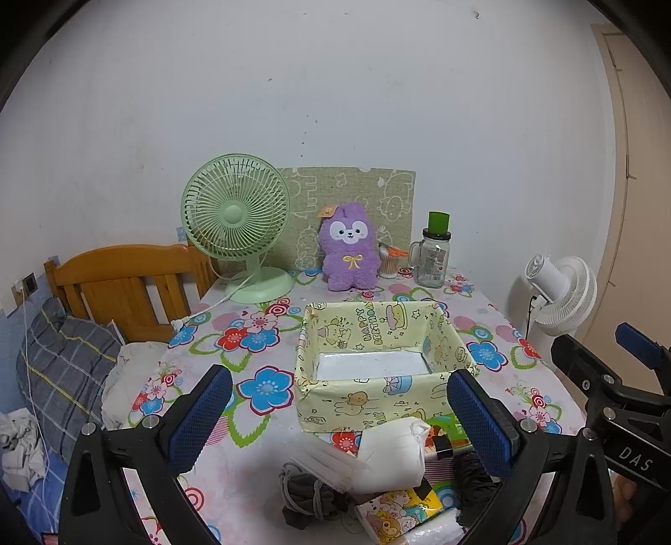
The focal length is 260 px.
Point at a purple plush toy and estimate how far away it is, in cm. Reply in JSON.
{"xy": [348, 243], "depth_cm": 58.9}
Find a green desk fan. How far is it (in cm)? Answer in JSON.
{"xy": [236, 199], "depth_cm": 41.7}
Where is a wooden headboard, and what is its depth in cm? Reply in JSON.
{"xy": [126, 263], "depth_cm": 62.5}
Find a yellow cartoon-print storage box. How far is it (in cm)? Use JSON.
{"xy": [415, 326], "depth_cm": 38.3}
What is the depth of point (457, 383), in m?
0.099
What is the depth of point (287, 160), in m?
0.587
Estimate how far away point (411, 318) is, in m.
0.377
